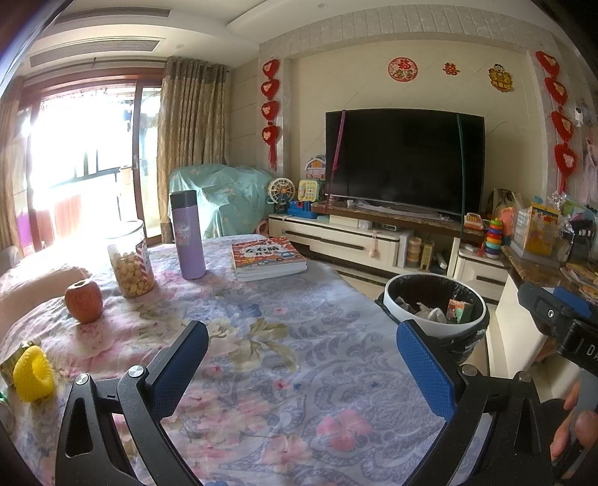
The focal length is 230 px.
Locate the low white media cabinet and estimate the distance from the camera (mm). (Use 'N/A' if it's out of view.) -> (336, 239), 1660 mm
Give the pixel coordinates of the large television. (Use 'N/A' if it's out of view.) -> (404, 161)
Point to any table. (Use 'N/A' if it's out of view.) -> (262, 337)
